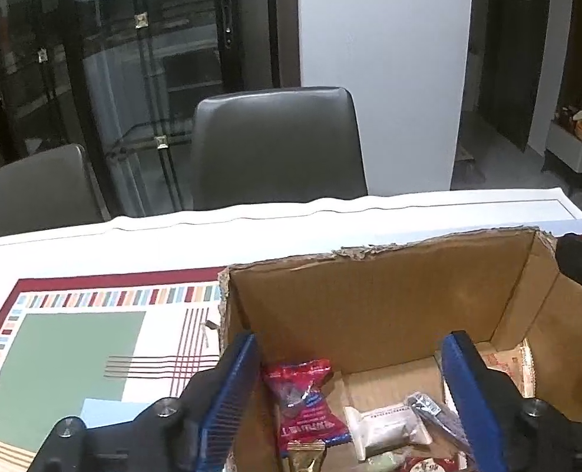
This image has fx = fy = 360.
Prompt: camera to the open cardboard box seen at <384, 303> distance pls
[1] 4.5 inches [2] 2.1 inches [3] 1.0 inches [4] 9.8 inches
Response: [4]

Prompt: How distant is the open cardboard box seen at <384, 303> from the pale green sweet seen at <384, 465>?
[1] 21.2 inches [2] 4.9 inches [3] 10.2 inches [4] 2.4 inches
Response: [2]

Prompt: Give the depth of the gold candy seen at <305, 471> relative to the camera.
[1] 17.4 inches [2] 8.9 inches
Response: [2]

